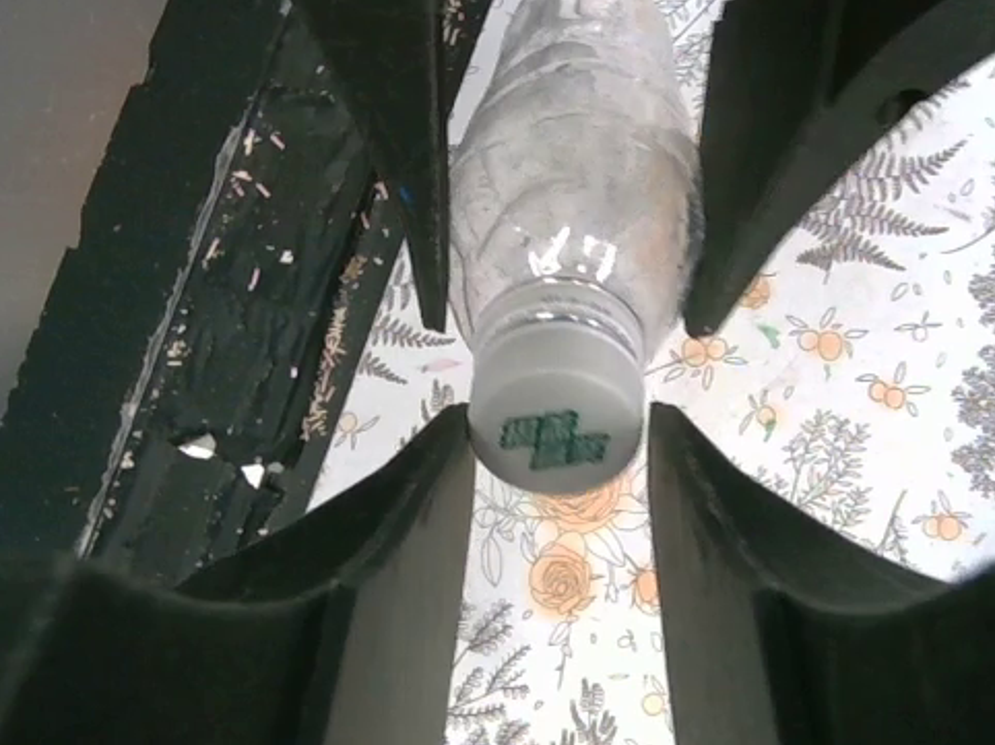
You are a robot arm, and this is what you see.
Input: closer to the fingertips — the label or the bottle?
Output: label
Input: Judging by the camera view, is the white cap located at x=558, y=386 within 0.035 m of the gripper's fingertips, straight-line?
Output: Yep
